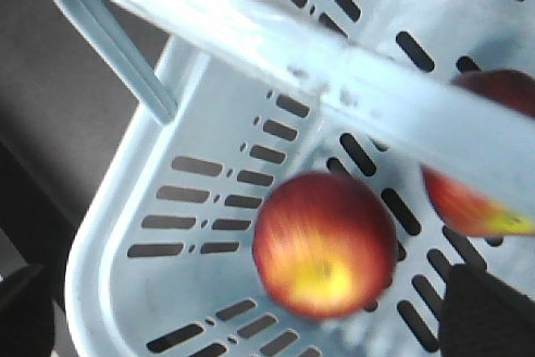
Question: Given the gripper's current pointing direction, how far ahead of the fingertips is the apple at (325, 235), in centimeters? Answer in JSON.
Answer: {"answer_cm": 13.7}

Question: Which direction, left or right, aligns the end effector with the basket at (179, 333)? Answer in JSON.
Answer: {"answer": "left"}

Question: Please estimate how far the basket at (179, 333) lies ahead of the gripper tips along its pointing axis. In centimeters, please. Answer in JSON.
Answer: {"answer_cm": 12.8}

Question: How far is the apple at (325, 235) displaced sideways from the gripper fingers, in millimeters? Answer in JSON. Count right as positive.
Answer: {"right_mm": 36}

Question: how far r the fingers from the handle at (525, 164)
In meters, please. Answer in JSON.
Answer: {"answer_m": 0.062}

